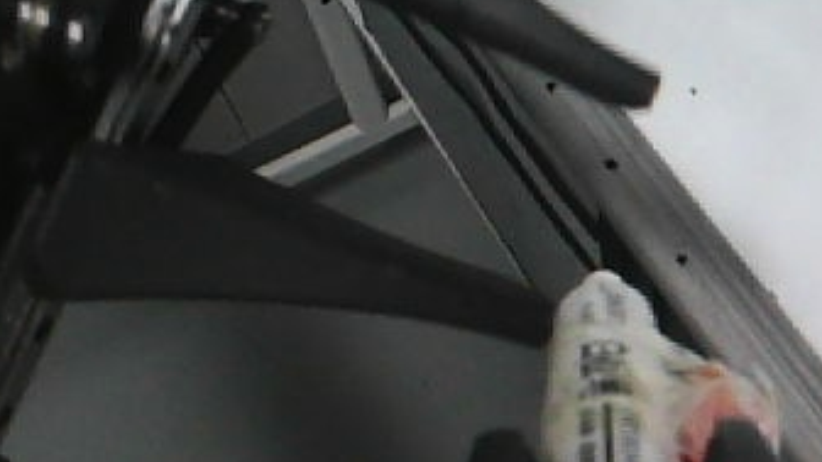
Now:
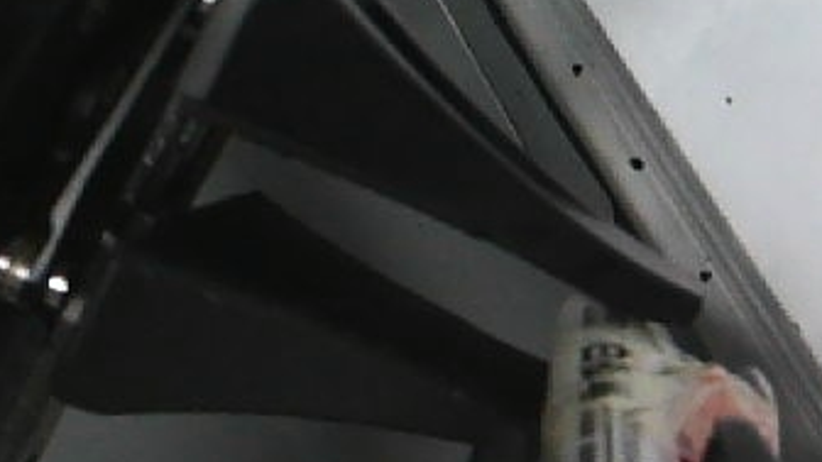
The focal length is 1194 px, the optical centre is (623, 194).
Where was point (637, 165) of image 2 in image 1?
[611, 165]
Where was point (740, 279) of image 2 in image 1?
[718, 262]
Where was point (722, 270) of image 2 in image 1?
[700, 254]
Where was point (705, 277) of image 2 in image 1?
[683, 260]
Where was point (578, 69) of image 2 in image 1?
[551, 86]
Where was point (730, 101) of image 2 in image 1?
[694, 91]
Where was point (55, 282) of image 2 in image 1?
moved
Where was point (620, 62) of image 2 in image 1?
hidden
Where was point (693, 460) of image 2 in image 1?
on the gripper
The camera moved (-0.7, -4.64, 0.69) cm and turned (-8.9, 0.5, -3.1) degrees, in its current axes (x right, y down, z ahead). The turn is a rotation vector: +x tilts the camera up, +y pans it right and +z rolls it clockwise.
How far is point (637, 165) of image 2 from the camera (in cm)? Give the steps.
Same point in image 1: (611, 165)
Lens distortion: small
With the camera's turn undone = (611, 165) rotated by (8.9, -0.5, 3.1) degrees = (607, -24)
Shift in y = -24 - 165 = -189 px
Pixels from centre = -24 - 194 = -218 px
Depth = (focal length · move down - pixels from centre · move ahead) / shift = (1194 · (-4.64) - (-218) · 0.69) / (-189) = (-5540.16 - (-150.42)) / (-189) = -5389.74 / (-189) = 28.5 cm
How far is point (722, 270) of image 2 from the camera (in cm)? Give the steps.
Same point in image 1: (700, 254)
Lens distortion: small
With the camera's turn undone = (700, 254) rotated by (8.9, -0.5, 3.1) degrees = (691, 72)
Shift in y = 72 - 270 = -198 px
Pixels from centre = 72 - 194 = -122 px
Depth = (focal length · move down - pixels from centre · move ahead) / shift = (1194 · (-4.64) - (-122) · 0.69) / (-198) = (-5540.16 - (-84.18)) / (-198) = -5455.98 / (-198) = 27.6 cm
